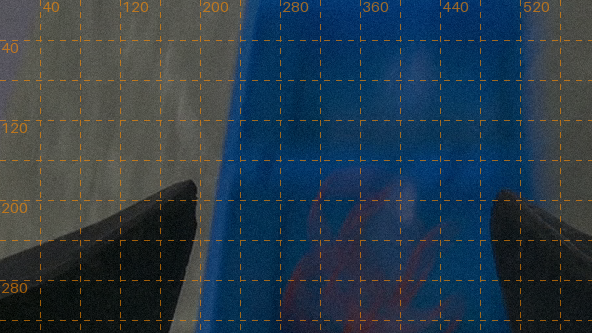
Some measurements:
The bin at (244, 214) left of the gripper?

yes

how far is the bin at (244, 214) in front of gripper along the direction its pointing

approximately 117 mm

